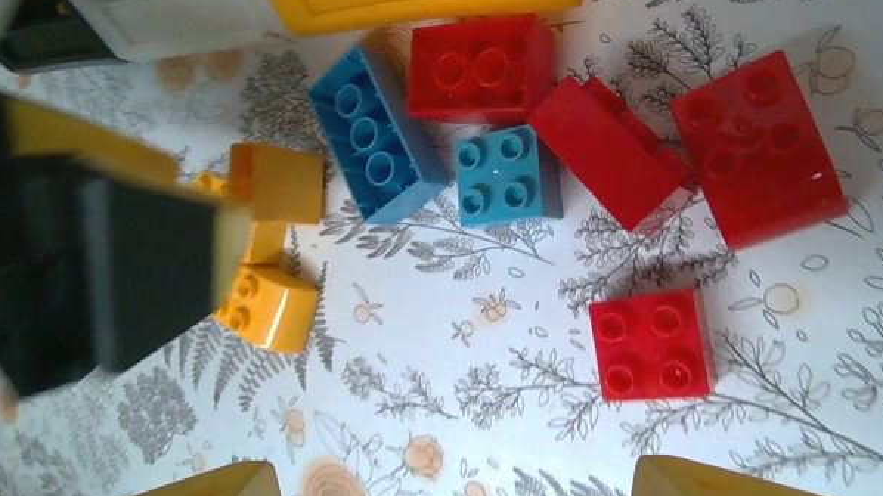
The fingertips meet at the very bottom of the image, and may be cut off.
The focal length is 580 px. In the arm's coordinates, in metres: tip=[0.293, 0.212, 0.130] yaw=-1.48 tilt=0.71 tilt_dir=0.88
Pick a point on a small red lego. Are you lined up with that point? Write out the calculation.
Small red lego: pixel (653, 346)
Spot straight below the gripper: (617, 389)
Error right in the picture ~ 0.010 m
Error up in the picture ~ 0.013 m
Picture right, in the arm's axes = (cos(yaw), sin(yaw)) = (cos(-1.48), sin(-1.48)) = (0.091, -0.996)
Picture up, in the arm's axes = (-sin(yaw), cos(yaw)) = (0.996, 0.091)
Move = error right * picture right + error up * picture up = 0.010 * (0.091, -0.996) + 0.013 * (0.996, 0.091) = (0.014, -0.009) m
Target = tip + move = (0.293, 0.212) + (0.014, -0.009) = (0.307, 0.203) m
Length of the move = sqrt(0.014**2 + (-0.009)**2) = 0.017 m
Lined up (within 0.02 m)? 0.017 < 0.02, so yes
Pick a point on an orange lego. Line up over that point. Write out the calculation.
Orange lego: pixel (269, 309)
Spot straight below the gripper: (617, 389)
Error right in the picture ~ -0.153 m
Error up in the picture ~ 0.024 m
Picture right, in the arm's axes = (cos(yaw), sin(yaw)) = (cos(-1.48), sin(-1.48)) = (0.091, -0.996)
Picture up, in the arm's axes = (-sin(yaw), cos(yaw)) = (0.996, 0.091)
Move = error right * picture right + error up * picture up = -0.153 * (0.091, -0.996) + 0.024 * (0.996, 0.091) = (0.010, 0.155) m
Target = tip + move = (0.293, 0.212) + (0.010, 0.155) = (0.303, 0.367) m
Length of the move = sqrt(0.010**2 + 0.155**2) = 0.155 m
Already lined up (within 0.02 m)? 0.155 >= 0.02, so no
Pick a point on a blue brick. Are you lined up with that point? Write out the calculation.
Blue brick: pixel (508, 176)
Spot straight below the gripper: (617, 389)
Error right in the picture ~ -0.035 m
Error up in the picture ~ 0.068 m
Picture right, in the arm's axes = (cos(yaw), sin(yaw)) = (cos(-1.48), sin(-1.48)) = (0.091, -0.996)
Picture up, in the arm's axes = (-sin(yaw), cos(yaw)) = (0.996, 0.091)
Move = error right * picture right + error up * picture up = -0.035 * (0.091, -0.996) + 0.068 * (0.996, 0.091) = (0.065, 0.041) m
Target = tip + move = (0.293, 0.212) + (0.065, 0.041) = (0.358, 0.253) m
Length of the move = sqrt(0.065**2 + 0.041**2) = 0.077 m
Lined up (within 0.02 m)? 0.077 >= 0.02, so no
